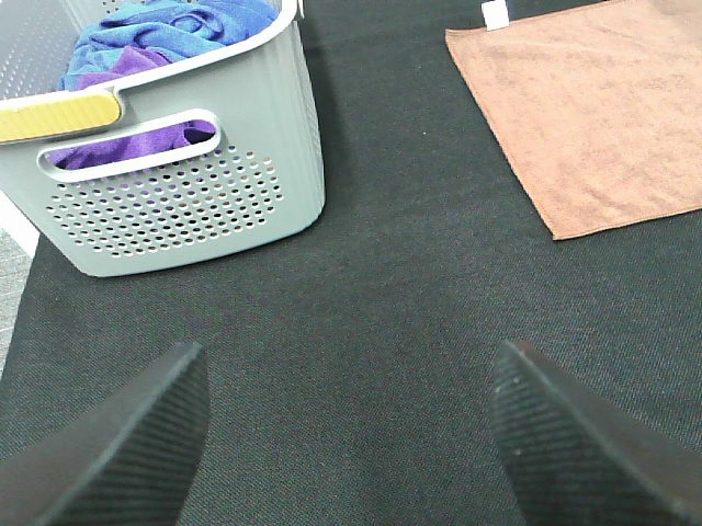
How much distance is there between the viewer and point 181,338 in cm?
42.5

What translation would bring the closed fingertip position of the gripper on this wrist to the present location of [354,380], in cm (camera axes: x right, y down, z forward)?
(0.4, 6.8, 26.1)

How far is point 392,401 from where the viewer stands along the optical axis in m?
0.368

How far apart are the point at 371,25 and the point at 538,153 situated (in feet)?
0.986

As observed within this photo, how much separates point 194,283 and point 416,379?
0.204 meters

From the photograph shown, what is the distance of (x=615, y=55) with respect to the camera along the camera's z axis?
0.570 m

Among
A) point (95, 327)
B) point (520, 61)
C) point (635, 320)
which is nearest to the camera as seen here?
point (635, 320)

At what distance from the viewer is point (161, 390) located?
9.4cm

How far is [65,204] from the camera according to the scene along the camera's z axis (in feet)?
1.285

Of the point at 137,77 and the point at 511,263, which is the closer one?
the point at 137,77

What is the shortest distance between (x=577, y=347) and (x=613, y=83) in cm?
30.2

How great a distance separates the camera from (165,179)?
387mm

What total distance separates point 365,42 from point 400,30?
1.85 inches

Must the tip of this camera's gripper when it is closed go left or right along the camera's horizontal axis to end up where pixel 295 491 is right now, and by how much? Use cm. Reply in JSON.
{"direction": "left", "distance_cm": 3.3}

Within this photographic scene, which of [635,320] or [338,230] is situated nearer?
[635,320]

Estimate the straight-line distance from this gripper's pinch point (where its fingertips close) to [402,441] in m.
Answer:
0.253

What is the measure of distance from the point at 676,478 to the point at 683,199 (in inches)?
17.40

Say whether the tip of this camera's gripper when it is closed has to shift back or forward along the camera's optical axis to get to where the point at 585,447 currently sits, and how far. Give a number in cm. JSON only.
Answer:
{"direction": "back", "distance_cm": 4.0}

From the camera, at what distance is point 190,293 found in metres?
0.452

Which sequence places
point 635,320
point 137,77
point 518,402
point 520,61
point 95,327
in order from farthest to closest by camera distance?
point 520,61 > point 95,327 > point 635,320 > point 137,77 > point 518,402

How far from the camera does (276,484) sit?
0.344 m

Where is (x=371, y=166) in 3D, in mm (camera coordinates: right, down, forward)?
(21, -70, 519)

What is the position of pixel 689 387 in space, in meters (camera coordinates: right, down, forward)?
(0.216, 0.094, 0.348)

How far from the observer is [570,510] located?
85 mm

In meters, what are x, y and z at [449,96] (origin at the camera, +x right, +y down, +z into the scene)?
(0.105, -0.149, 0.568)

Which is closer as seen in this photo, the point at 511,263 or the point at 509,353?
the point at 509,353

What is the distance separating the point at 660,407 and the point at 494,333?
109 millimetres
